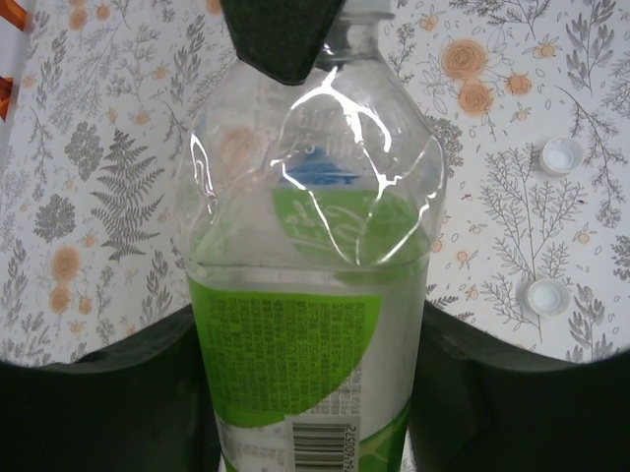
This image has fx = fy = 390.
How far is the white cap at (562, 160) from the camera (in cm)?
33.7
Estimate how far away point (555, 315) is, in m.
0.31
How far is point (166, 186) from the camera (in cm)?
42.8
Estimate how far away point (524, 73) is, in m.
0.35
